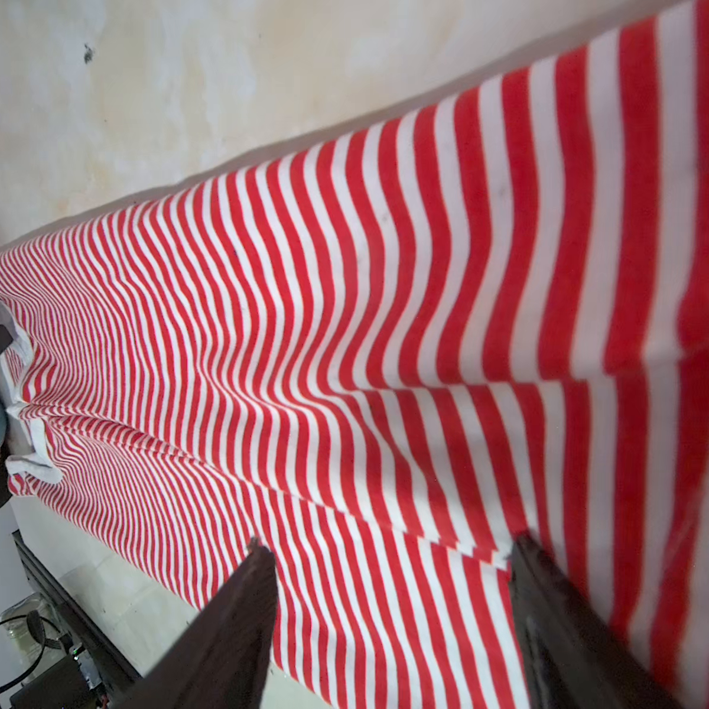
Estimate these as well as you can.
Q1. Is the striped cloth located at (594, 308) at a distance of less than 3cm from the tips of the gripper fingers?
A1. No

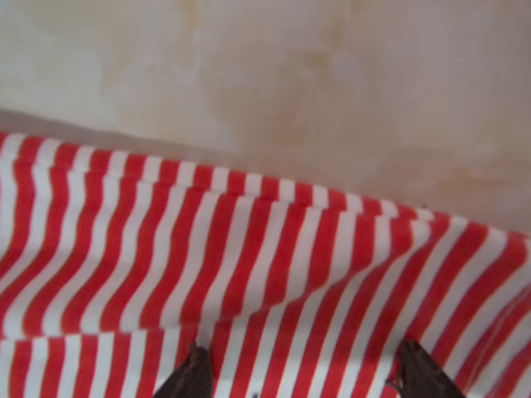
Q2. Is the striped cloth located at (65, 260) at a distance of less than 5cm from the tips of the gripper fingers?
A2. No

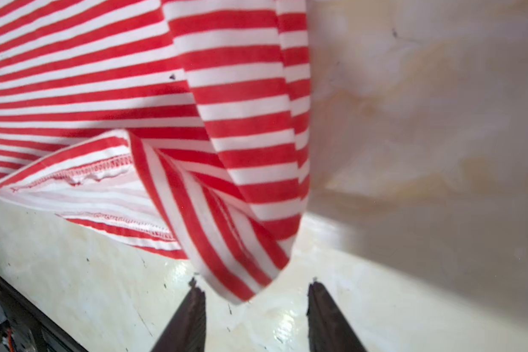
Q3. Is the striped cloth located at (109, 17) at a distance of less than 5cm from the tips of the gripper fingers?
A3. No

